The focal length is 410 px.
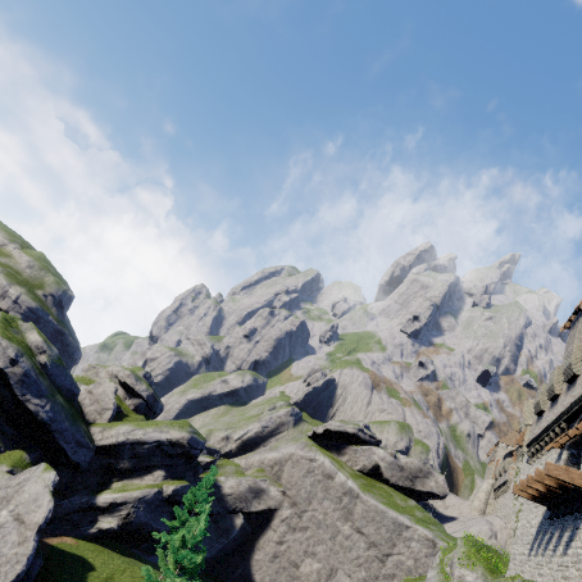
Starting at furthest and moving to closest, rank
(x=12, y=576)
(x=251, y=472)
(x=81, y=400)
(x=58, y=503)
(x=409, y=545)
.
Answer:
(x=251, y=472) → (x=81, y=400) → (x=409, y=545) → (x=58, y=503) → (x=12, y=576)

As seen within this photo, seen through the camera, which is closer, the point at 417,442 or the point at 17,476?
the point at 17,476

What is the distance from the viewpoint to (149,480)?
39451 millimetres

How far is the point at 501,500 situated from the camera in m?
53.4

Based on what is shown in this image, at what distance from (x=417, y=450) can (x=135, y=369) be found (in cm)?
4718

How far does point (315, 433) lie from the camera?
54485 millimetres

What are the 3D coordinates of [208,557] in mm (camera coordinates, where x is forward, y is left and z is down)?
(43648, 9448, 30345)

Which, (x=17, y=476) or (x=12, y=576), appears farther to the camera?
(x=17, y=476)

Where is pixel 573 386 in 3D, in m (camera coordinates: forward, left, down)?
(21.96, -15.02, 5.25)

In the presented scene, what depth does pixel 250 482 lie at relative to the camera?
47977 mm

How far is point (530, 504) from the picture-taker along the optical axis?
2442 cm

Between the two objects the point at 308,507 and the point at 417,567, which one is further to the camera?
the point at 308,507

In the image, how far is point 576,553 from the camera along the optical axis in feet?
51.2

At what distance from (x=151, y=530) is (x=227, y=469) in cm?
1304

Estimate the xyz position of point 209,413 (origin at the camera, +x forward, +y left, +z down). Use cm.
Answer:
(7723, 1596, 2419)

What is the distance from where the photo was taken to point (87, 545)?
3417 centimetres

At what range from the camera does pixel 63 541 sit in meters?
33.2

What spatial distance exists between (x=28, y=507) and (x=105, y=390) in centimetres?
1640

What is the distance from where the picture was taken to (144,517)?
37.3 m

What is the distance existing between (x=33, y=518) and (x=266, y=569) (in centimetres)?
2806

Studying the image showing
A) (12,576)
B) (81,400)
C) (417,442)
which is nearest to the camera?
(12,576)

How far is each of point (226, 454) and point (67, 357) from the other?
28914mm

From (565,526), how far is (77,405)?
1643 inches
